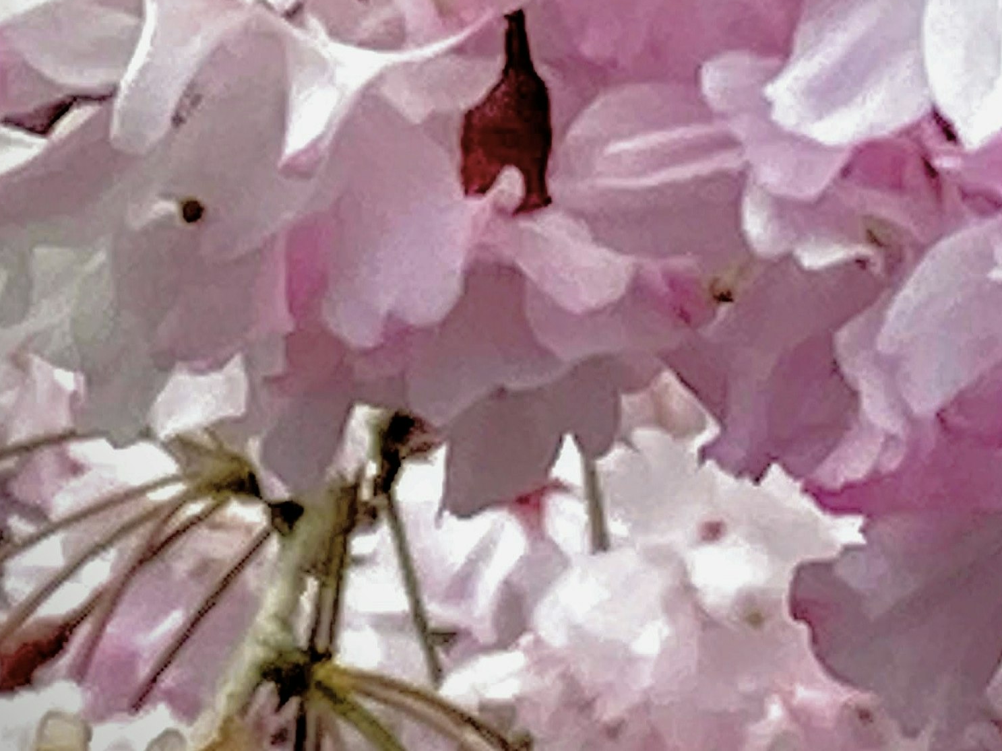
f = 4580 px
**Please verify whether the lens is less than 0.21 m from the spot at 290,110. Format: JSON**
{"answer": false}

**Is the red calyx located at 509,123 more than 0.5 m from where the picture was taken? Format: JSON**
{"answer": false}

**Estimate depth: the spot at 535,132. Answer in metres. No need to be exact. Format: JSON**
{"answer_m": 0.29}

